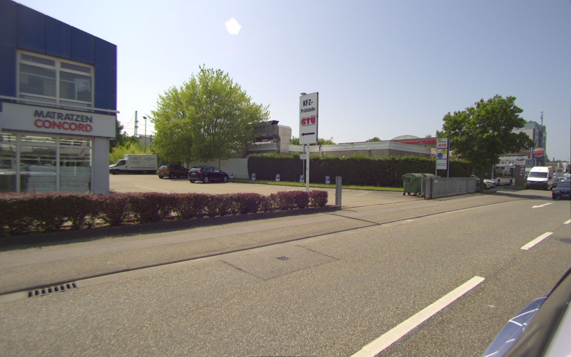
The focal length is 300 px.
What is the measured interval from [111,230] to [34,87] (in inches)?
364

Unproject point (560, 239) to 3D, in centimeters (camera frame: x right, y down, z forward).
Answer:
(676, 149, 717)

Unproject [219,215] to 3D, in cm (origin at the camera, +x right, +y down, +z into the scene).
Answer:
(-182, 114, 868)

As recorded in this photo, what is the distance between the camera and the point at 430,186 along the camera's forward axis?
1774 cm

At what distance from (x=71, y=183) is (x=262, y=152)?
2124 centimetres

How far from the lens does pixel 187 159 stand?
110ft

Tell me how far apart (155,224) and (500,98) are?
27541 mm

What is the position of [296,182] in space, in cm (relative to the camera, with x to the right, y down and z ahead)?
(149, 72, 2977)

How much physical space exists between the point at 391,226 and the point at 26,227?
870 centimetres

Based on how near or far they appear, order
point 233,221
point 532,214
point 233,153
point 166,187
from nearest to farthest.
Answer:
point 233,221 < point 532,214 < point 166,187 < point 233,153

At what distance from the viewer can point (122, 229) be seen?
6.49 meters

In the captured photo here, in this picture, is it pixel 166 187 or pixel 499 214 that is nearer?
pixel 499 214

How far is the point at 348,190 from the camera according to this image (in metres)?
23.1

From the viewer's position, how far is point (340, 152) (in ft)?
114

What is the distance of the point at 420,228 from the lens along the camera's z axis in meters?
8.52

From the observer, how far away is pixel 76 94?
12.6m

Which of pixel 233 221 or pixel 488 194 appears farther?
pixel 488 194

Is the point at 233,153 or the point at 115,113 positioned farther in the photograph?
the point at 233,153

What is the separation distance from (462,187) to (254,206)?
60.6ft

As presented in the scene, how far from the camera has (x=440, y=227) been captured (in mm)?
8767

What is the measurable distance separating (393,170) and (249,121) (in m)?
17.1

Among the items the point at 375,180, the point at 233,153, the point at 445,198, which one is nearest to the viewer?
the point at 445,198

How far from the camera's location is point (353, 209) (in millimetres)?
11615
